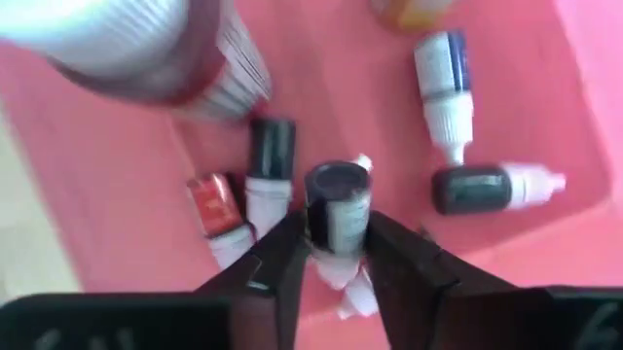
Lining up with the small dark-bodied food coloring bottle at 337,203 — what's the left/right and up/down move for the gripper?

Jog 0.3 centimeters left and 1.8 centimeters up.

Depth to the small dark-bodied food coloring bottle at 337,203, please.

Approximately 8.6 centimeters.

